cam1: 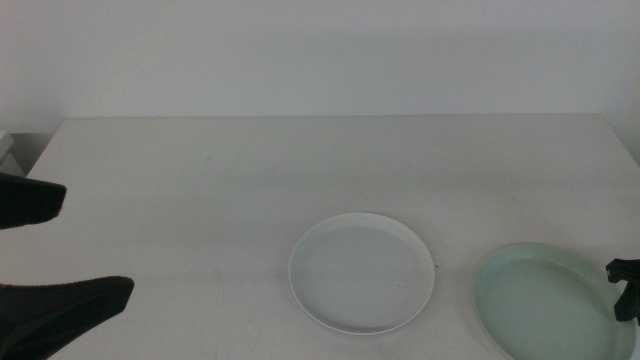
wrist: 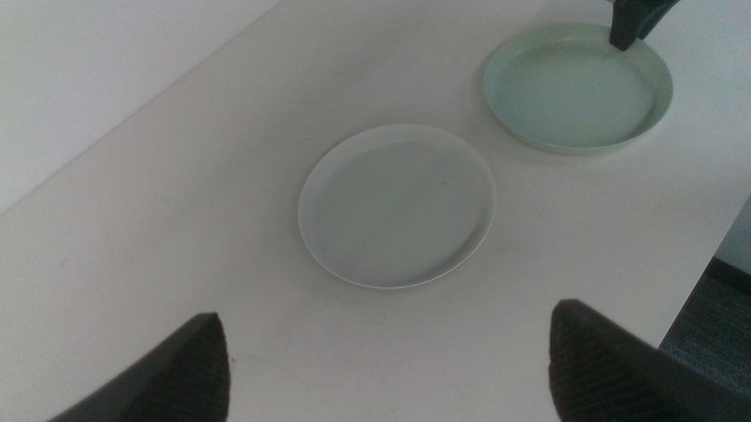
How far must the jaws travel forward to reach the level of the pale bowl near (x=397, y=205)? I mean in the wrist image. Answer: Looks like 39 centimeters.
